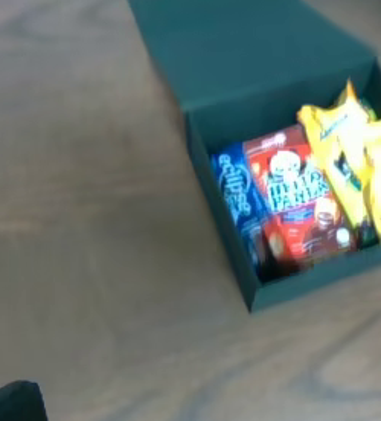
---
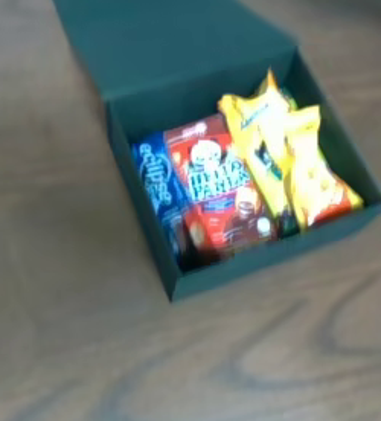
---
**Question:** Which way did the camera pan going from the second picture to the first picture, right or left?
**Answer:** left

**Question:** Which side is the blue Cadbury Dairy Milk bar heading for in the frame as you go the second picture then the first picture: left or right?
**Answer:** right

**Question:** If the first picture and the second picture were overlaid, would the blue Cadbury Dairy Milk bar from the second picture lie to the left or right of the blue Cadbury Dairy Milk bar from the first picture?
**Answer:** left

